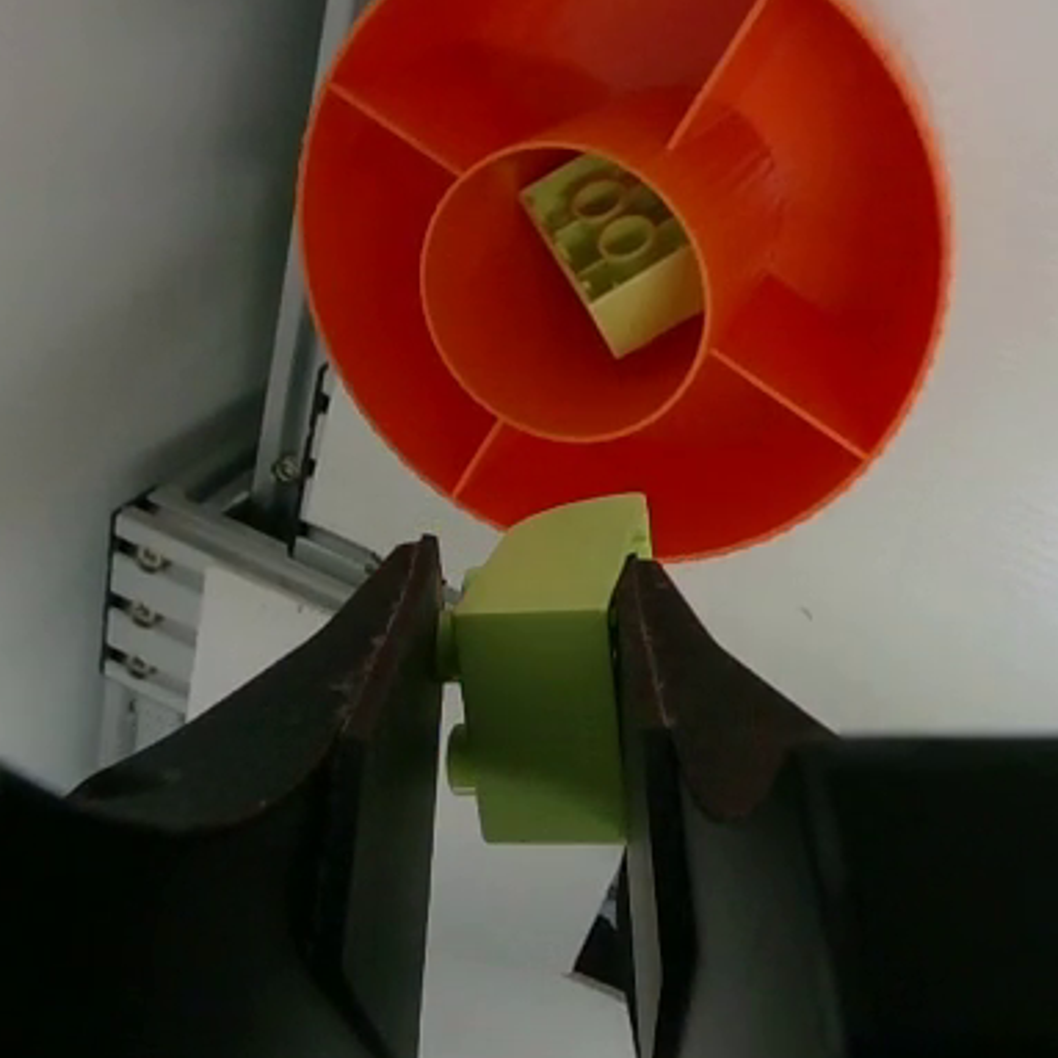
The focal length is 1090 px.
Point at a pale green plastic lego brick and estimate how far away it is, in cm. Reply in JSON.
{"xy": [534, 752], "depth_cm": 13.1}
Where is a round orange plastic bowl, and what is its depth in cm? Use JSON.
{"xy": [650, 37], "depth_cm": 29.8}
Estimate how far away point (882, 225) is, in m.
0.272
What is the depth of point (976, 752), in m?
0.034
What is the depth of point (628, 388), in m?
0.238
